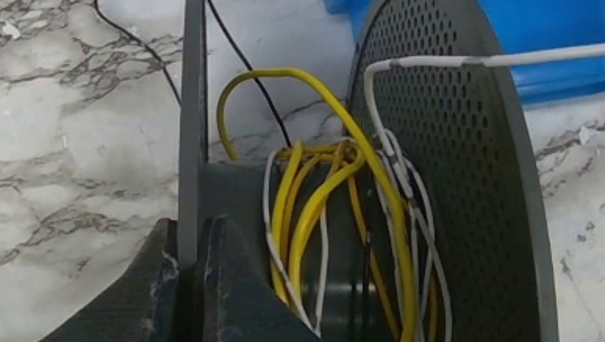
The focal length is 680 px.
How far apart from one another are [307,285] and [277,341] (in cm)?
11.0

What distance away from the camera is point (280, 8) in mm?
321

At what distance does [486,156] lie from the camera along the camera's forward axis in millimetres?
157

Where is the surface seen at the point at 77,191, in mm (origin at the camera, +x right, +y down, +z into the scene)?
(-103, 9, 301)

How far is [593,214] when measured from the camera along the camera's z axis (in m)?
0.345

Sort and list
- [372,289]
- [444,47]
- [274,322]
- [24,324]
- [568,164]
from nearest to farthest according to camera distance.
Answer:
1. [274,322]
2. [444,47]
3. [372,289]
4. [24,324]
5. [568,164]

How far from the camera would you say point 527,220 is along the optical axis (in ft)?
0.473

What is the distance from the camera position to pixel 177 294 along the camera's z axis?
10.1cm

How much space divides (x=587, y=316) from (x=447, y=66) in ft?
0.734

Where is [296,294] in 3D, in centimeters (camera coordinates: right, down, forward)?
(-0.2, 3.3, 18.5)

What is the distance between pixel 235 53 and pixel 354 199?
0.468 ft

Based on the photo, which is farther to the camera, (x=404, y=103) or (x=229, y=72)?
(x=229, y=72)

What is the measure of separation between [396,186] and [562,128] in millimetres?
187

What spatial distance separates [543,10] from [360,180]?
19.1 cm

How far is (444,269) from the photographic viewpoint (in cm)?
17.5

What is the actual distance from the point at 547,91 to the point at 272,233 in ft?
0.514

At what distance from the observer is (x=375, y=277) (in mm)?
191

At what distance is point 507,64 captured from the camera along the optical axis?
0.153 meters

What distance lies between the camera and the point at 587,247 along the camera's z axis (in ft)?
1.129

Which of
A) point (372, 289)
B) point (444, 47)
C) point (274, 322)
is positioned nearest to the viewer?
point (274, 322)

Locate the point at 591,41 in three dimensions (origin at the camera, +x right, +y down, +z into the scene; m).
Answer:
(0.140, -0.064, 0.344)

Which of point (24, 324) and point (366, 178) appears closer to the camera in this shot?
point (366, 178)
